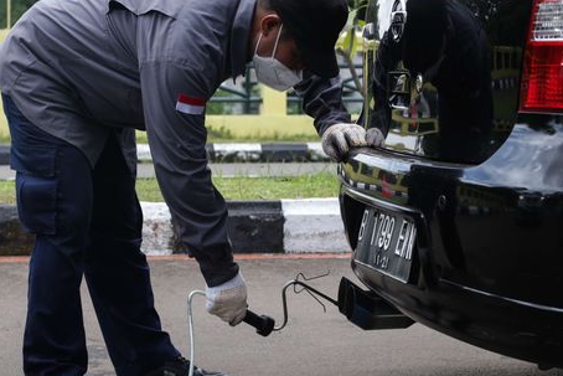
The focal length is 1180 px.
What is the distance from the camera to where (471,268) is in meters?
2.36

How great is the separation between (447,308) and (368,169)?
1.58 feet

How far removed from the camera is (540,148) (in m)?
2.27

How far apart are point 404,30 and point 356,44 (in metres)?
8.93

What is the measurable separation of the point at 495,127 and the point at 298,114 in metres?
10.4

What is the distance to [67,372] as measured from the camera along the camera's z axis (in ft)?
10.2

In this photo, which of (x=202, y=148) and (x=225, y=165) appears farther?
(x=225, y=165)

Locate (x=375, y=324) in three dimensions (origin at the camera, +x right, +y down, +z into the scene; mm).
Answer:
(239, 348, 3002)

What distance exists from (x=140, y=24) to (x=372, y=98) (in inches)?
25.1

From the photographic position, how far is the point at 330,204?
552 cm

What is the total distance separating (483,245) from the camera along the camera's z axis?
7.62ft

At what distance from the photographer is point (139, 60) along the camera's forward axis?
278cm

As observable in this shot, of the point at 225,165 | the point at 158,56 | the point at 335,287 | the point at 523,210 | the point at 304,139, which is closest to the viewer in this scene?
the point at 523,210

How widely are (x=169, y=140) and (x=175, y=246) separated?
8.68 ft

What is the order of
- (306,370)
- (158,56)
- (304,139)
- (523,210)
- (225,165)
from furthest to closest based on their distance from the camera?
(304,139) > (225,165) > (306,370) > (158,56) > (523,210)

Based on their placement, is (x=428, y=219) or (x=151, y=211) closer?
(x=428, y=219)

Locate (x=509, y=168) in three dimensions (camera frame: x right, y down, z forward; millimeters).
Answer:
(443, -38, 2303)

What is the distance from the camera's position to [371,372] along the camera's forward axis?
11.5 feet

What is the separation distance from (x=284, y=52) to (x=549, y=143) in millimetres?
774

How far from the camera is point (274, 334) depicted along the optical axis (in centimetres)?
398

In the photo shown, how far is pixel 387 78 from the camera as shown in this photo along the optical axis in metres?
2.90

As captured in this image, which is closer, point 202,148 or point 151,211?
point 202,148

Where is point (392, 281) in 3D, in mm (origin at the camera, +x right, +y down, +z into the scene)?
(252, 211, 2668)
